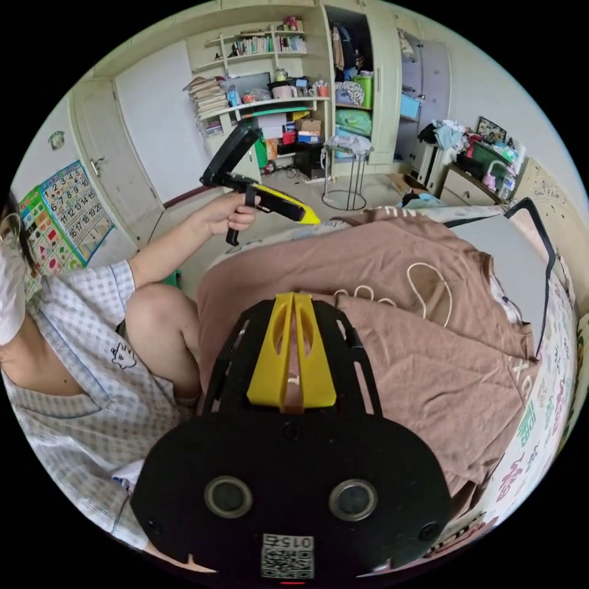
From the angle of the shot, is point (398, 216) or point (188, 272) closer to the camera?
point (398, 216)

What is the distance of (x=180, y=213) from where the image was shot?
1.817 meters

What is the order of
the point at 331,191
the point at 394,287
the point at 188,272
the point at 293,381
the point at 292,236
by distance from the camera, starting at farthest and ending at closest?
the point at 331,191 > the point at 188,272 > the point at 292,236 > the point at 394,287 > the point at 293,381

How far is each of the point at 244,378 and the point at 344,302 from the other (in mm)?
228

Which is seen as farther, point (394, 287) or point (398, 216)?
point (398, 216)

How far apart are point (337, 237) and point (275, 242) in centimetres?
13.9

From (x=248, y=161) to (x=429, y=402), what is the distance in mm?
2165

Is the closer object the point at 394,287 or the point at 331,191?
the point at 394,287

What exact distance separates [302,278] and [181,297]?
30.5 cm

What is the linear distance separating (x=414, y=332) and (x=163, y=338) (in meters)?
0.499

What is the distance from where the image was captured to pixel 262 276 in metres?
0.328

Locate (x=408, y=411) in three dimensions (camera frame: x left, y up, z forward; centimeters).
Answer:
(-15.9, -15.9, 17.4)

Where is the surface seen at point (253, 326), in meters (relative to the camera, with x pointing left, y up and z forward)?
(0.021, -0.016, 0.091)

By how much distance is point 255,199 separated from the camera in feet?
0.775

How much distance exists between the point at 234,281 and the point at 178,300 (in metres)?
0.170

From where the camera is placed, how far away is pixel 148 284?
1.043ft

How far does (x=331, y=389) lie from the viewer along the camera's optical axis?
0.200ft

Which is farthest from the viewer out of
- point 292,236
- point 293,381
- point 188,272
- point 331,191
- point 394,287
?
point 331,191

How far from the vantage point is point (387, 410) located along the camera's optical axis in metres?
0.180

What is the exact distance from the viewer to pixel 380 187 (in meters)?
1.661

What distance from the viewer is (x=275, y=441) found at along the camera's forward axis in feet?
0.135

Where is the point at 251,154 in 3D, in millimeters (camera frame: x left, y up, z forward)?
(425, 1482, 1424)

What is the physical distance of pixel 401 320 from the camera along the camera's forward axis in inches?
9.46
